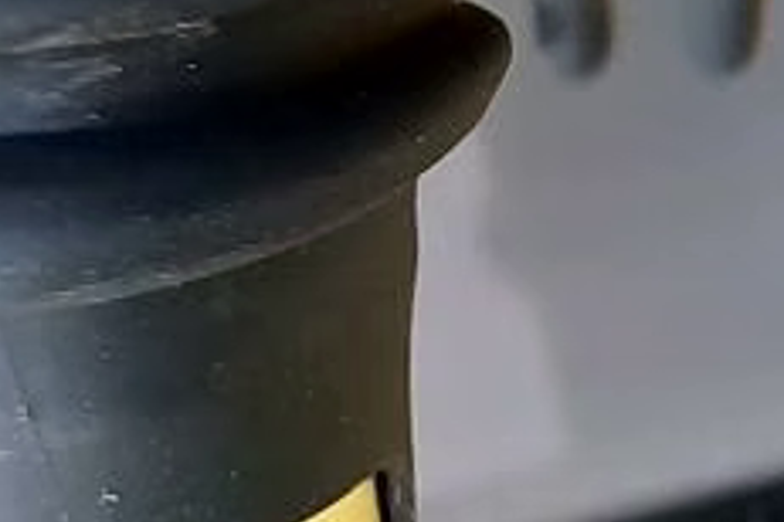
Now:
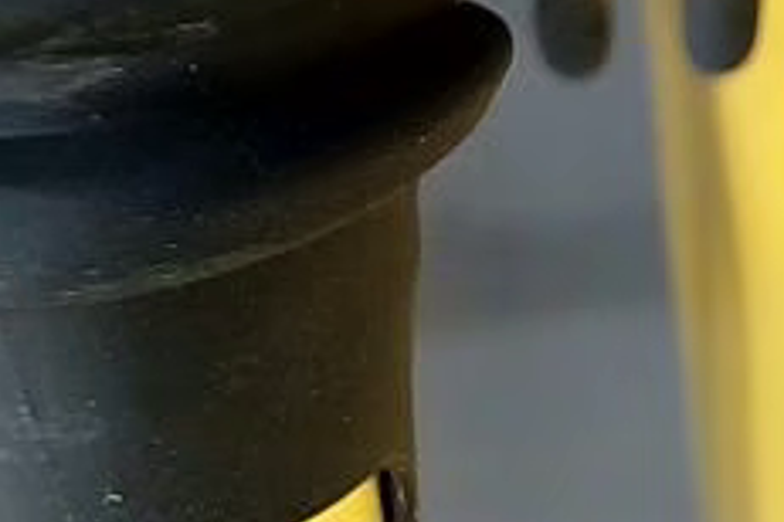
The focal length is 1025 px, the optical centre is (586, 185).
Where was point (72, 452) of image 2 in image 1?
on the gripper
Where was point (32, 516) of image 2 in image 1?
on the gripper
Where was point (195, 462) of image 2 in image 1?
on the gripper
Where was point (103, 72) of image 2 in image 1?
on the gripper
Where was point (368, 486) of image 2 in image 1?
on the gripper
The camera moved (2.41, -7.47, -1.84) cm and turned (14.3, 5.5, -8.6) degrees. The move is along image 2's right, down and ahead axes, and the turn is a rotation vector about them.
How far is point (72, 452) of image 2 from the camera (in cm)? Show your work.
In image 1: it moves with the camera, so can't triangulate
Estimated depth ≈ 6.6 cm
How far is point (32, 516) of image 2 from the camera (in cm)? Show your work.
In image 1: it moves with the camera, so can't triangulate
Estimated depth ≈ 6.8 cm
